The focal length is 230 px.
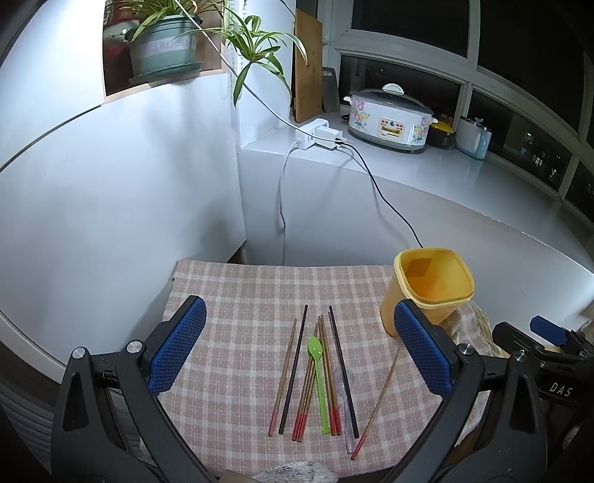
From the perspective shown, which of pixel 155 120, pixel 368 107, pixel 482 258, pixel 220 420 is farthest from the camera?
pixel 368 107

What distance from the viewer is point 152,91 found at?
0.26 metres

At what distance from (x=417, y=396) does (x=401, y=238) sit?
0.36m

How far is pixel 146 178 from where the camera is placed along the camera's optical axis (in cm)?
32.1

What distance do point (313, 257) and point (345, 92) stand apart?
89.2 cm

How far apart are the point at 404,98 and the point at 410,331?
26.37 inches

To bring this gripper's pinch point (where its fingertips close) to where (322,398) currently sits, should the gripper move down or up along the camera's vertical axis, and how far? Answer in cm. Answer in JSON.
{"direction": "down", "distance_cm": 21.5}

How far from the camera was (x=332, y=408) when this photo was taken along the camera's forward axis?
27.1 centimetres

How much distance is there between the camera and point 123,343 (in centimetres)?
32.5

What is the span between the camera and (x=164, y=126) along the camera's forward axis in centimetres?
31.4

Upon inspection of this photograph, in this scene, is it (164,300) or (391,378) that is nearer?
(391,378)

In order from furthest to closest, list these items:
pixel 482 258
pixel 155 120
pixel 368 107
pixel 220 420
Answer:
pixel 368 107 > pixel 482 258 > pixel 155 120 > pixel 220 420

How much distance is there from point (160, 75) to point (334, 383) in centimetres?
57.2

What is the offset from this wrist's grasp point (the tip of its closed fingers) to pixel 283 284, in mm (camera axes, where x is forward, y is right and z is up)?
(325, -30, -63)

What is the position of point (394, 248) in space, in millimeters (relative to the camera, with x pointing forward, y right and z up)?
(536, 240, -32)

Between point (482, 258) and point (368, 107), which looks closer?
point (482, 258)

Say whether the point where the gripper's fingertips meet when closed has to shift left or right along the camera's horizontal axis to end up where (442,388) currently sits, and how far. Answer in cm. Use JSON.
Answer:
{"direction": "right", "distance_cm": 5.0}

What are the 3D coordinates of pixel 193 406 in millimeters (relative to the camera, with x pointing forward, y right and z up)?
(256, -164, -267)

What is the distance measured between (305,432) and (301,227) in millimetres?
487

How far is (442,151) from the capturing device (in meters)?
0.68

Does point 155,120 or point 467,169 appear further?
point 467,169

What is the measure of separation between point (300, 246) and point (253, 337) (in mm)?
345

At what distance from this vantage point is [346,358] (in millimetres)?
342

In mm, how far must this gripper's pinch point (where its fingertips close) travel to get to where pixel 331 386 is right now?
267

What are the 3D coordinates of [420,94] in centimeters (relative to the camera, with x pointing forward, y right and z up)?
(85.1, 60.1, 69.5)

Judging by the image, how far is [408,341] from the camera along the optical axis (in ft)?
0.28

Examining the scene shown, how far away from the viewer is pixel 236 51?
1.099ft
